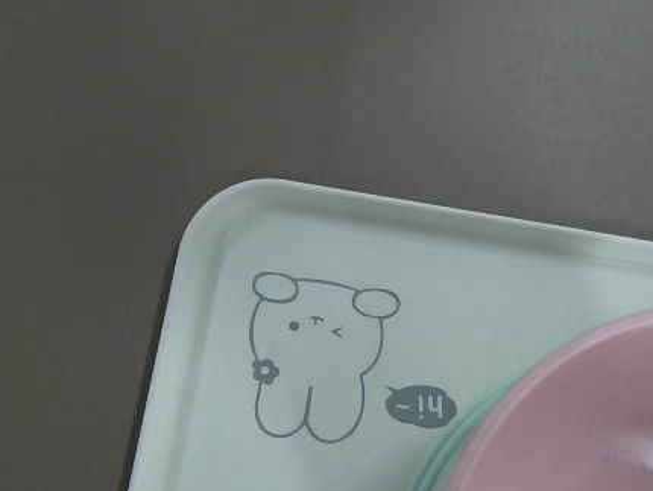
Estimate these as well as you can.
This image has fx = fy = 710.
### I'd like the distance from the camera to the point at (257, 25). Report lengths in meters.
about 0.311m

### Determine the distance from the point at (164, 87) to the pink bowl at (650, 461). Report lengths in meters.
about 0.234m

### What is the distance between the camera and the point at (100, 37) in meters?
about 0.307m

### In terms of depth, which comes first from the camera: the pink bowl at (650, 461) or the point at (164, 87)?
the pink bowl at (650, 461)

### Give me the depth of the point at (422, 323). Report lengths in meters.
about 0.288m

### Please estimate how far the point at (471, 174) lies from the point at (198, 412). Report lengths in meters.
about 0.149m

